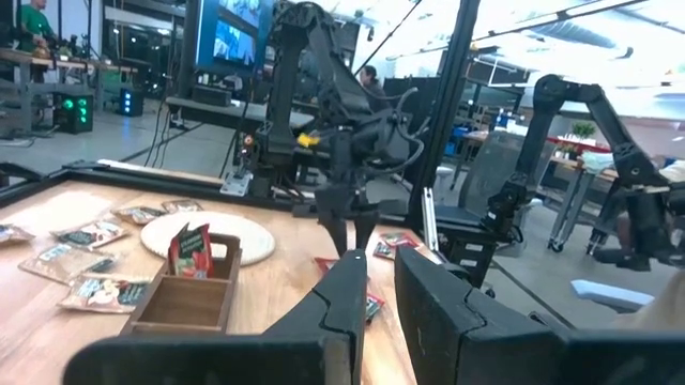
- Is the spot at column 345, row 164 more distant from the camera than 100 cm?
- No
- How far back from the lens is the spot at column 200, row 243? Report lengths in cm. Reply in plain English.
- About 38.1 cm from the camera.
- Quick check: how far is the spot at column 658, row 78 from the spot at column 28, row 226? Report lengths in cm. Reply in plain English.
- I'd say 600.6 cm.
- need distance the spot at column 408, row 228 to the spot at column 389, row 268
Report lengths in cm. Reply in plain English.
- They're about 24.6 cm apart.
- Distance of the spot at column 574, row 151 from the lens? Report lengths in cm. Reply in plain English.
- Depth: 346.1 cm.
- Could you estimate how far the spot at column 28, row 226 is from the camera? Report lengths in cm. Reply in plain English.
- I'd estimate 47.4 cm.
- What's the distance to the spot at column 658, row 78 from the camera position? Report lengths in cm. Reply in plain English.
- 430.5 cm or so.
